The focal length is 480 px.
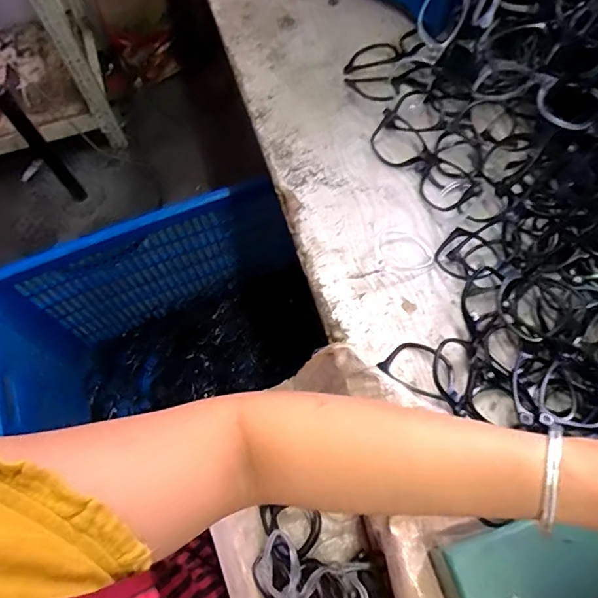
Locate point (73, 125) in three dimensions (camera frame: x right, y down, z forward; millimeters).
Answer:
(-557, -428, 1197)

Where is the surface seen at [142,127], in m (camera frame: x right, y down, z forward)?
(-0.435, -0.477, 1.350)

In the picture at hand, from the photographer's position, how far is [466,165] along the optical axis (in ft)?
1.753

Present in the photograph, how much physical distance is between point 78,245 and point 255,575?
68.0cm

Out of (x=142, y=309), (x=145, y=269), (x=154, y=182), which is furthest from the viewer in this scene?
(x=154, y=182)

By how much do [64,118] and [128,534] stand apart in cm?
121.4

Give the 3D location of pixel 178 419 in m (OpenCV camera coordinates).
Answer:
(-0.071, 0.071, 0.285)

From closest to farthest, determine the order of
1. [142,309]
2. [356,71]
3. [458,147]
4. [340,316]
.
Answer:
1. [340,316]
2. [458,147]
3. [356,71]
4. [142,309]

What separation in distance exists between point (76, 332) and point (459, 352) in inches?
36.81

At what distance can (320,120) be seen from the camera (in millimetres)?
563

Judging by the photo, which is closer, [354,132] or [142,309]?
[354,132]

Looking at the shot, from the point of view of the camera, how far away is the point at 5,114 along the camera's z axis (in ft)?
3.622

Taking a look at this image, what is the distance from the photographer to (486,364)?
0.420m

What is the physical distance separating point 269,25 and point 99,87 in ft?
2.207

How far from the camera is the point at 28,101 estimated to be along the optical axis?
1164 millimetres

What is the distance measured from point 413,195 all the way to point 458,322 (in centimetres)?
14.9

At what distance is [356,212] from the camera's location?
0.512 meters

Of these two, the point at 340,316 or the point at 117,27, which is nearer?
the point at 340,316

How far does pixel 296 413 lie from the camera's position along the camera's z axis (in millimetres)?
298

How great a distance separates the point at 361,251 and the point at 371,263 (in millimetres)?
16

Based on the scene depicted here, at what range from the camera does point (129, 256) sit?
0.976 metres

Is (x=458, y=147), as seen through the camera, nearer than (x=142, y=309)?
Yes

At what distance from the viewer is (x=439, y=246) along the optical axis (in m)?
0.484
